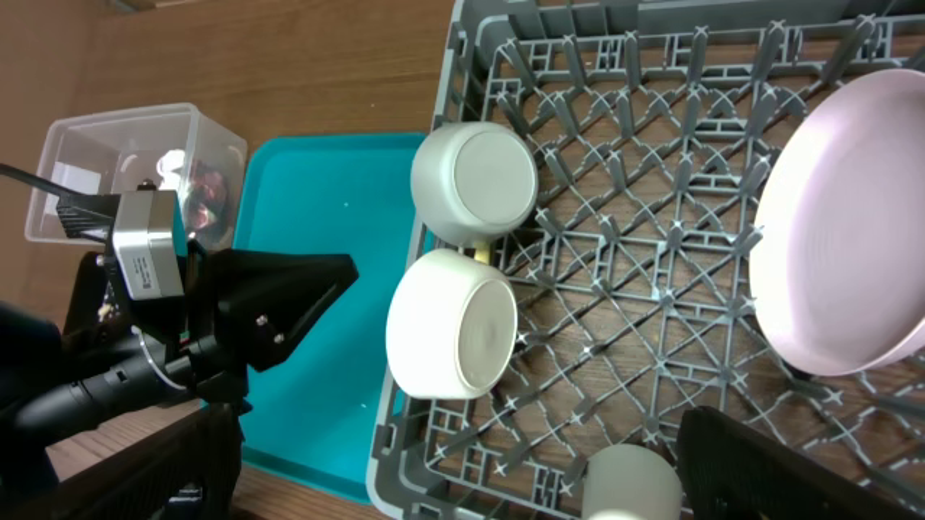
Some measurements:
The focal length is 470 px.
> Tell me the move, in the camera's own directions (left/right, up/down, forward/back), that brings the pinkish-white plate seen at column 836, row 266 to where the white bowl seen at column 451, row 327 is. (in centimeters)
Left 25.4 centimetres; down 4.5 centimetres; forward 3.6 centimetres
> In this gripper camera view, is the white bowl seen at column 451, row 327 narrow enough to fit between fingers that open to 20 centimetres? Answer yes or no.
Yes
